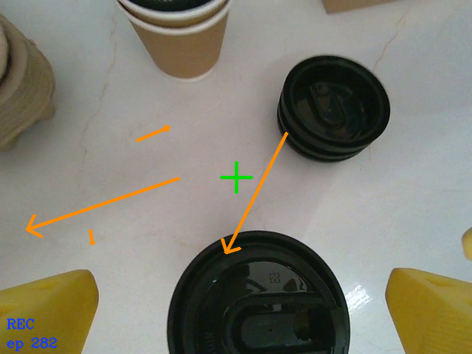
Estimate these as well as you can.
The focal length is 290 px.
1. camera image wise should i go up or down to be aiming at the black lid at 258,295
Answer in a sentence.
In image space, the end effector points at the black lid at 258,295 after moving down.
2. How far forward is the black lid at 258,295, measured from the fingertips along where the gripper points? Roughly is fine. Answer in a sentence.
Measured along the approach axis, the fingertips are short of the black lid at 258,295 by 3 cm.
